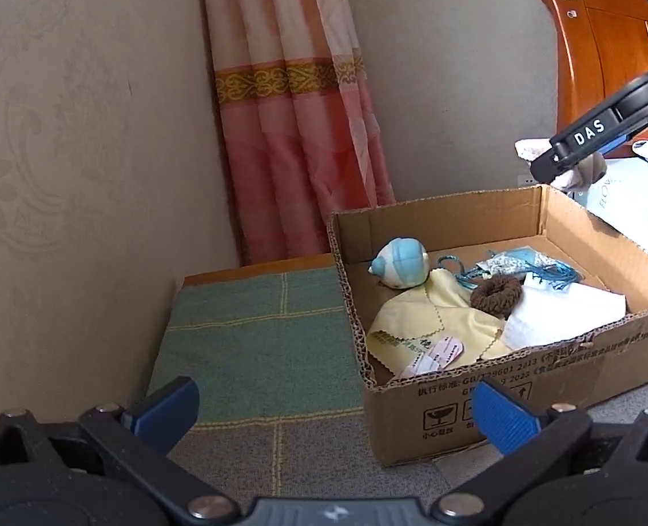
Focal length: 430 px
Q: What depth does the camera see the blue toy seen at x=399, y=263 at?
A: That's 36.8 cm.
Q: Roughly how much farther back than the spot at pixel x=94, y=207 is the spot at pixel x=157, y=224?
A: 13.9 cm.
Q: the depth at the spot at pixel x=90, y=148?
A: Roughly 31.4 cm.
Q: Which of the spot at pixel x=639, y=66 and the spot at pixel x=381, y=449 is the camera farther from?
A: The spot at pixel x=639, y=66 is deeper.
